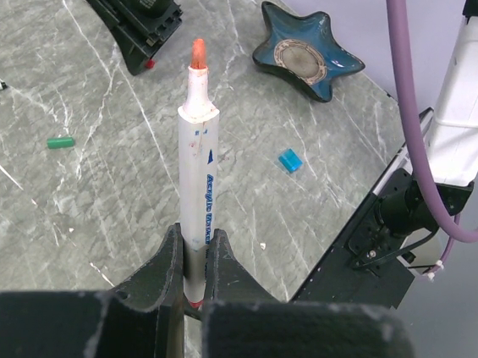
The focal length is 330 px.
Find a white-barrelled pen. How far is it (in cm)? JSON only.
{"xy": [197, 114], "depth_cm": 9.2}
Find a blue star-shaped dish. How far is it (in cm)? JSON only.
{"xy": [300, 51], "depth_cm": 61.0}
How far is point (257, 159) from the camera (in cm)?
50.1
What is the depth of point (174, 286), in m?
0.085
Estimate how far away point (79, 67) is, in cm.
47.9
